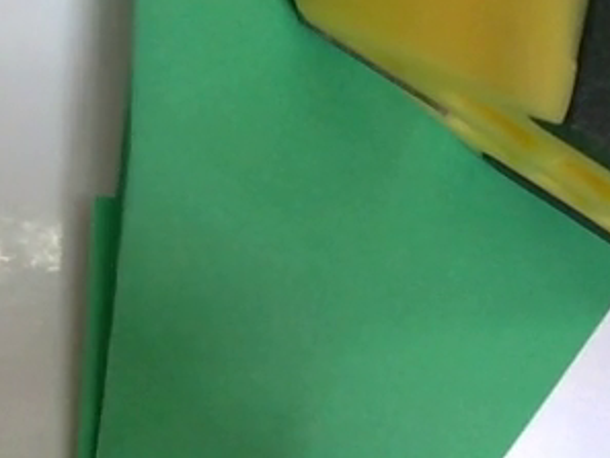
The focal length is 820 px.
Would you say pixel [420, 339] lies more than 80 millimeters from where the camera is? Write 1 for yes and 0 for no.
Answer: 1
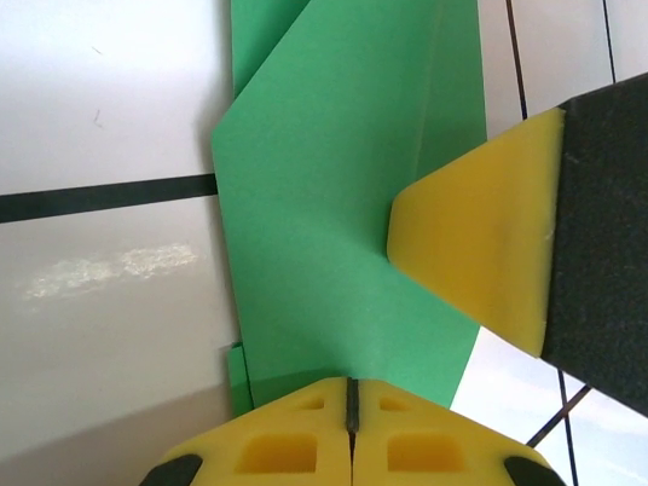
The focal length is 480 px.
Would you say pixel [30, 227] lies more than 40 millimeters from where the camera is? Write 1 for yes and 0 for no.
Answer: 1
